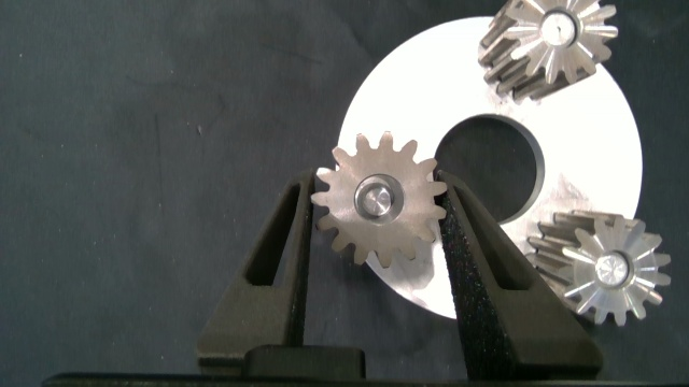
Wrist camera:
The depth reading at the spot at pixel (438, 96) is 15.9 centimeters.
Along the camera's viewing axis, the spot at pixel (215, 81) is 16.9 centimeters out.
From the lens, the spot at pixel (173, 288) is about 16.9 centimeters away.
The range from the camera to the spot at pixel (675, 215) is 16.7 centimeters.
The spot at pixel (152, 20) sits 16.8 centimeters from the camera.
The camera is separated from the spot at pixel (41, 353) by 17.0 centimeters.
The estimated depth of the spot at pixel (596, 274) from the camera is 13.2 centimeters.
